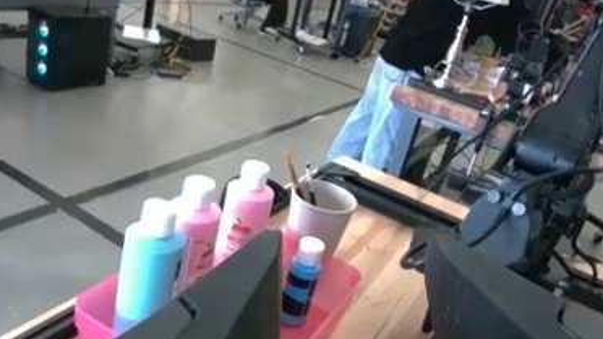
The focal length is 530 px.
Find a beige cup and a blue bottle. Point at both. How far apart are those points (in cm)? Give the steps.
Beige cup: pixel (318, 219), depth ≈ 62.5 cm
Blue bottle: pixel (153, 240), depth ≈ 42.1 cm
Gap in the image plane ≈ 13.6 cm
Depth gap = 62.5 - 42.1 = 20.4 cm
Total distance = √(gap in the image plane² + depth gap²) = √(13.6² + 20.4²) = 24.5 cm
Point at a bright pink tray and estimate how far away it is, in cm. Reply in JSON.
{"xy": [336, 276], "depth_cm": 60.5}
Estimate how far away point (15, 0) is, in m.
3.293
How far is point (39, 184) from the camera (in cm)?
235.3
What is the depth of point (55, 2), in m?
3.452
